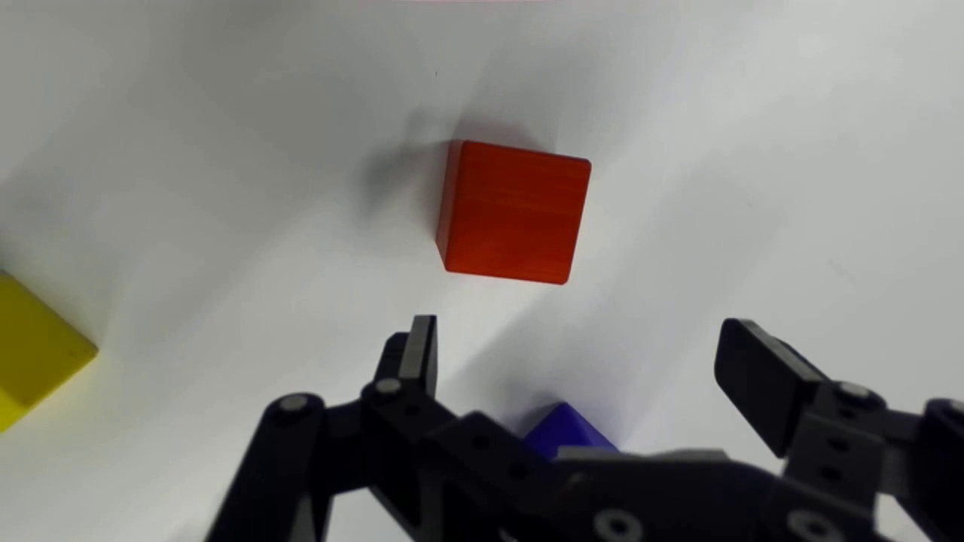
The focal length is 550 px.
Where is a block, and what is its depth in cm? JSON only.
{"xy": [514, 193], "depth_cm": 21.2}
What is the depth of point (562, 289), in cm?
27.3
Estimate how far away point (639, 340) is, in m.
0.289
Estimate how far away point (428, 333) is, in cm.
14.5
